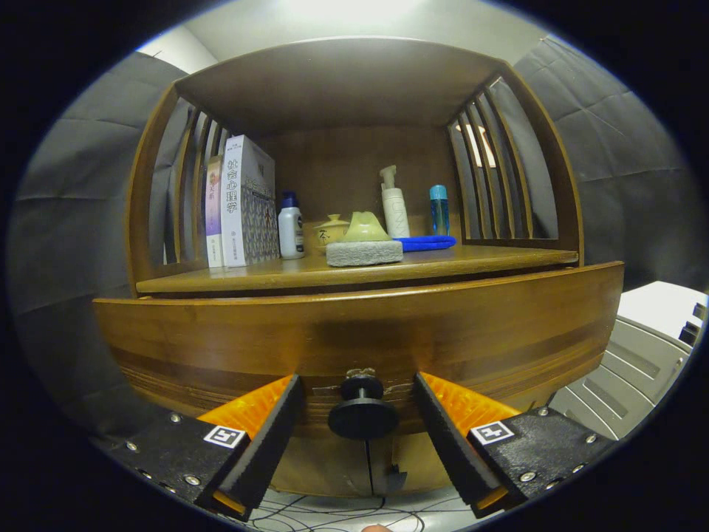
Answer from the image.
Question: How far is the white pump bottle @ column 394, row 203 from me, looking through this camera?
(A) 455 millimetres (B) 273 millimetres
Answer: (A)

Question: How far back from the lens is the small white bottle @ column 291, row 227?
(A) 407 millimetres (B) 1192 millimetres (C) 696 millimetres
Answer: (A)

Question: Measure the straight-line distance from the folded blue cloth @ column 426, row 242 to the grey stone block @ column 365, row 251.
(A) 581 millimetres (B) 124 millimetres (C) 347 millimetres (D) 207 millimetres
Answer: (D)

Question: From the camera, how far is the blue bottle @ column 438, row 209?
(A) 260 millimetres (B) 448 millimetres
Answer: (B)

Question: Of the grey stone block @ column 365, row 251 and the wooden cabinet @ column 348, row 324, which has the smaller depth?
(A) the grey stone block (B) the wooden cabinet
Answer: (B)

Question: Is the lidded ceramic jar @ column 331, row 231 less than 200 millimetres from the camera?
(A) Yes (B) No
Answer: (B)

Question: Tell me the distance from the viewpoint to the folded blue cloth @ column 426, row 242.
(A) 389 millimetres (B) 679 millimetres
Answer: (A)

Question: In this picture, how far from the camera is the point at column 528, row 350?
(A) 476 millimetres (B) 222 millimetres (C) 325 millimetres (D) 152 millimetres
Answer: (D)

